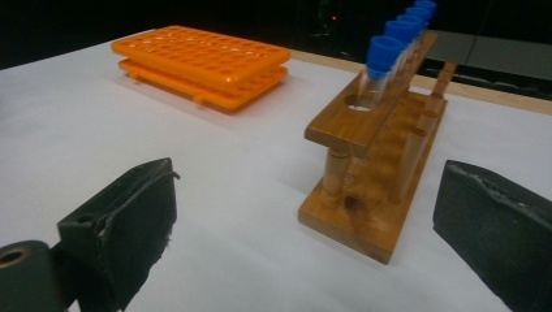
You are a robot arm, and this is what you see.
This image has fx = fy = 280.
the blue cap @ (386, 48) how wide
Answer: About 0.014 meters.
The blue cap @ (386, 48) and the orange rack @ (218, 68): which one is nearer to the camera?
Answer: I'd say the blue cap.
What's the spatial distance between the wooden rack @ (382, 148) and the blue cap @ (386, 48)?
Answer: Close to 0.130 meters.
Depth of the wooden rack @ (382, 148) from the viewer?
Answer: It's roughly 0.257 meters from the lens.
